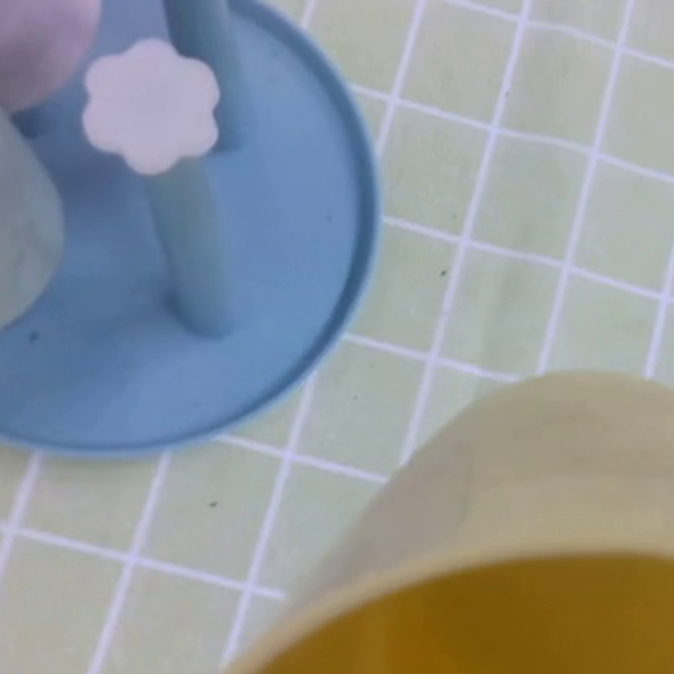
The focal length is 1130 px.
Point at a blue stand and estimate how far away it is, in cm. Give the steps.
Position in the image: (99, 374)
Opposite edges: (45, 449), (306, 38)
Size in the image = √((306 - 45)² + (449 - 38)²) = 487 px
Actual size ≈ 18.7 cm
Distance = focal length · actual size / size in the image = 1130 · 18.7 / 487 = 43.4 cm
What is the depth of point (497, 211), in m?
0.443
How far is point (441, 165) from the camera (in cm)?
44.5
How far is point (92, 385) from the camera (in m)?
0.403
